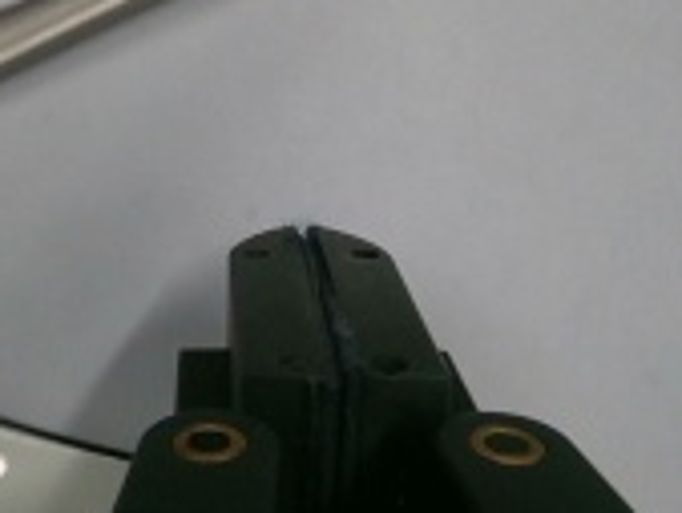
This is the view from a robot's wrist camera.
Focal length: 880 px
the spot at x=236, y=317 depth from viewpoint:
3.3 in
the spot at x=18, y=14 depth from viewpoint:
4.9 in
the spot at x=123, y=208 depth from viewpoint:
4.6 in
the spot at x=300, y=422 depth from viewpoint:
2.9 in
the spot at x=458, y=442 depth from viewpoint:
2.8 in
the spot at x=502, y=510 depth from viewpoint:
2.5 in
